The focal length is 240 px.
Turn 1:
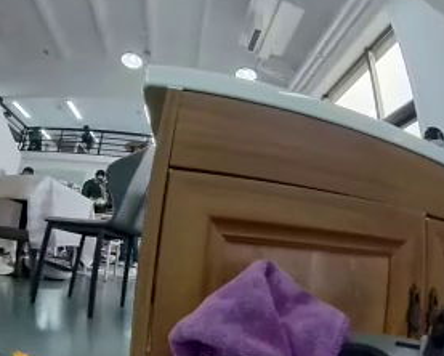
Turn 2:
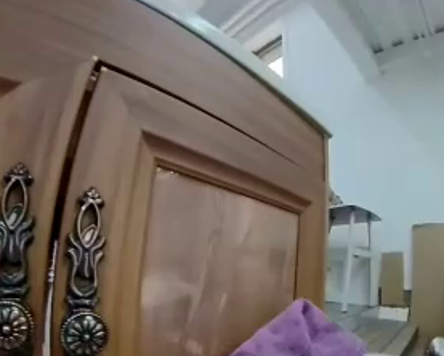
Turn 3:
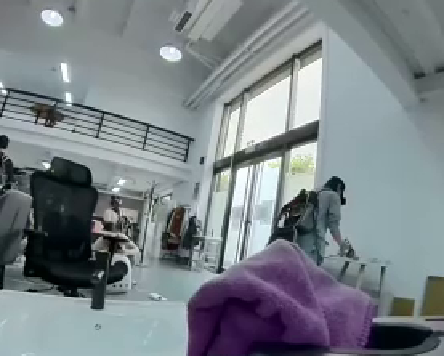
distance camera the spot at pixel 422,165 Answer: 195.5cm.
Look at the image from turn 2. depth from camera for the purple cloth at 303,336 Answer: 14.8cm.
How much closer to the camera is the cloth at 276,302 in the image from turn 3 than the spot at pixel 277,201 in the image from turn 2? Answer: 14.3cm.
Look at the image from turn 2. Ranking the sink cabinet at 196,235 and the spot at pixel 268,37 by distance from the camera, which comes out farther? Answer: The spot at pixel 268,37.
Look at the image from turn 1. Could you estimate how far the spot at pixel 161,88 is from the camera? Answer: 21.3cm.
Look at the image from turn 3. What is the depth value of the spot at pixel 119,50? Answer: 546.6cm.
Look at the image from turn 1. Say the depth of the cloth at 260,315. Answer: 10.7cm.
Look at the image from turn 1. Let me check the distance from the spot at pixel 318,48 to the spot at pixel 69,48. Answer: 513.9cm.
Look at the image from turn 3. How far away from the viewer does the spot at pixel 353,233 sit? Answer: 235.5cm.
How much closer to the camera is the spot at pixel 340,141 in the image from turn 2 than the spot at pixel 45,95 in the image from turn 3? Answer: 248.9cm.
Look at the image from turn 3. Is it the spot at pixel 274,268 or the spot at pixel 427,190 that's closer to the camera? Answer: The spot at pixel 274,268.
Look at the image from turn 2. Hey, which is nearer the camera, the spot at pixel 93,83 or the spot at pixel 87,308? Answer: The spot at pixel 87,308.
